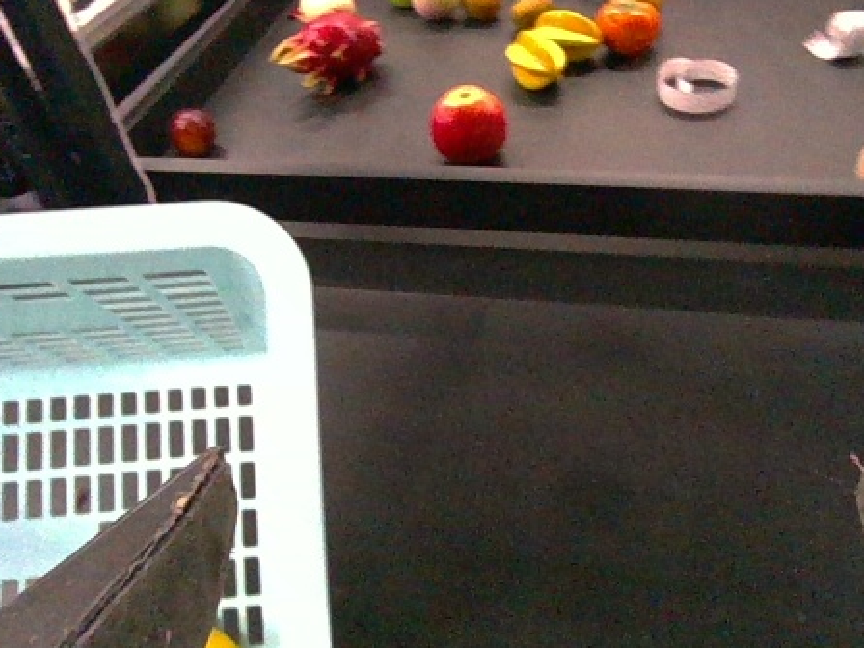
Tell me the sideways offset of the basket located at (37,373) relative to the end effector.
[A] 0.264 m to the right
[B] 0.264 m to the left
Answer: B
How far in the gripper's pointing direction does the basket lie beyond the fingertips?
[A] 0.453 m
[B] 0.293 m
Answer: B
